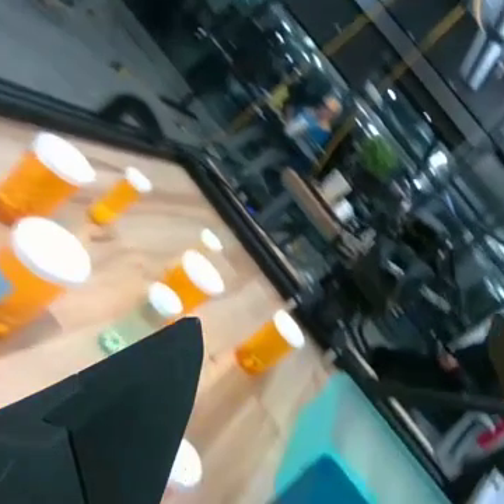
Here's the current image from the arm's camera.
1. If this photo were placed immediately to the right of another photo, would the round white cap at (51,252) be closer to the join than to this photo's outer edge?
yes
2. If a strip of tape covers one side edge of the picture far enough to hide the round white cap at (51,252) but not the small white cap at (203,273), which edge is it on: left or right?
left
